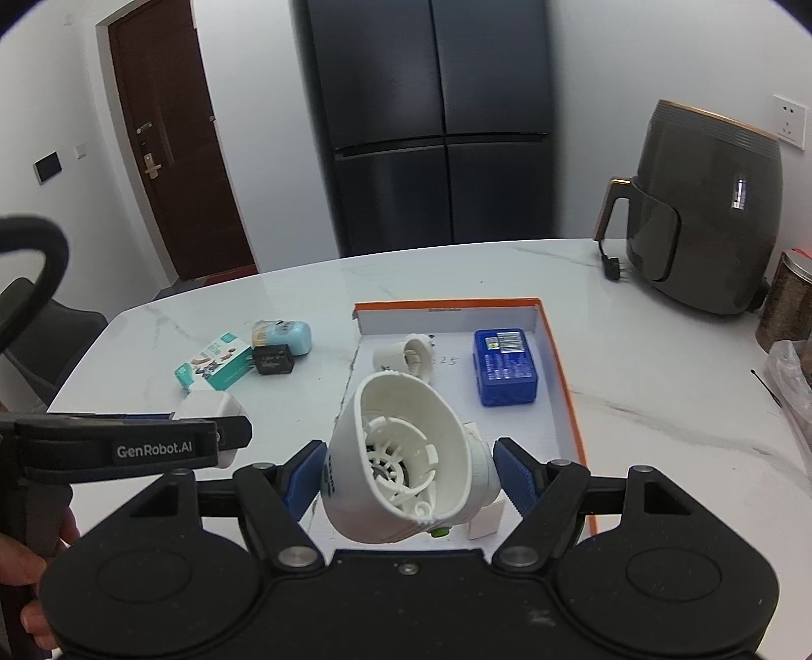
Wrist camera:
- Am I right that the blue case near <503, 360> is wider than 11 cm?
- no
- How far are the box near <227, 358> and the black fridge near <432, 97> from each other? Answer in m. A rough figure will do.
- 1.15 m
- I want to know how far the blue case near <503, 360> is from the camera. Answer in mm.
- 383 mm
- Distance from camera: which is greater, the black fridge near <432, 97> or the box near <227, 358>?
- the black fridge
